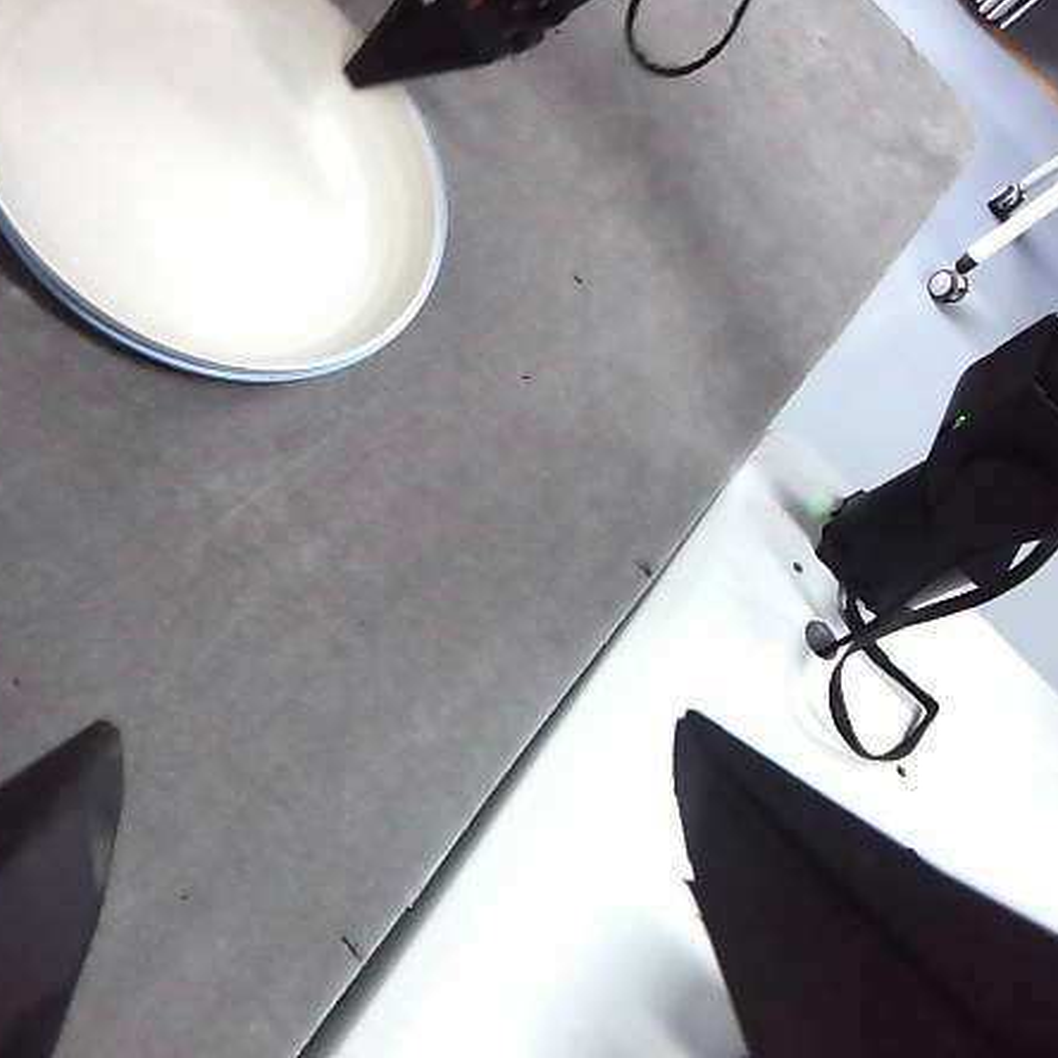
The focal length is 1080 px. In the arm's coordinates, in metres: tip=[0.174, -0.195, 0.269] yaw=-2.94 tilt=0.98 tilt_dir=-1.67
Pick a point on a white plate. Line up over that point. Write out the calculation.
White plate: pixel (179, 141)
Spot straight below the gripper: (65, 1010)
Gap right in the picture ≈ -0.009 m, after correcting for the viewing angle (in raw pixels, the point is right of the landing spot)
Gap up in the picture ≈ 0.343 m
Picture right, in the arm's axes = (cos(yaw), sin(yaw)) = (cos(-2.94), sin(-2.94)) = (-0.980, -0.200)
Picture up, in the arm's axes = (-sin(yaw), cos(yaw)) = (0.200, -0.980)
Move = gap right · picture right + gap up · picture up = -0.009 · (-0.980, -0.200) + 0.343 · (0.200, -0.980) = (0.077, -0.334) m
New position = tip + move = (0.174, -0.195) + (0.077, -0.334) = (0.251, -0.529) m
Length of the move = √(0.077² + (-0.334)²) = 0.343 m
Lined up before moving (within 0.02 m)? 0.343 ≥ 0.02, so no
